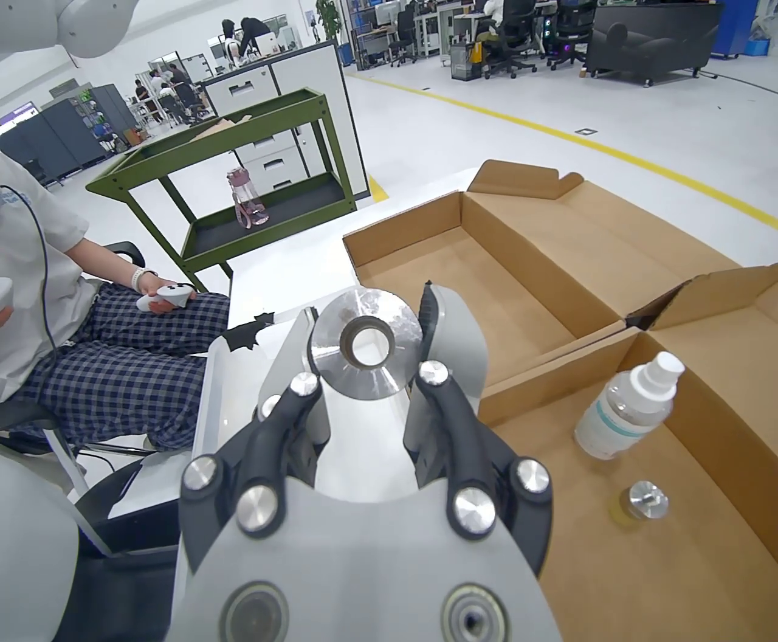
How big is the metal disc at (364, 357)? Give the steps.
Actual size ≈ 4.2 cm
Edge pixels: (360, 399), (371, 289)
Size in the image = √((371 − 360)² + (399 − 289)²) = 111 px
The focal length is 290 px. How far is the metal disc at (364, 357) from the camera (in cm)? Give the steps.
Distance = focal length × actual size ÷ size in the image = 290 × 4.2 ÷ 111 = 11.0 cm
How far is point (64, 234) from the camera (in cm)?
53.0
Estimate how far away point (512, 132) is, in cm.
225.3
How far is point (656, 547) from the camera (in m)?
0.20
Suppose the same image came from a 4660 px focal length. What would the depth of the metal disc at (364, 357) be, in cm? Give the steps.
Distance = focal length × actual size ÷ size in the image = 4660 × 4.2 ÷ 111 = 176.3 cm
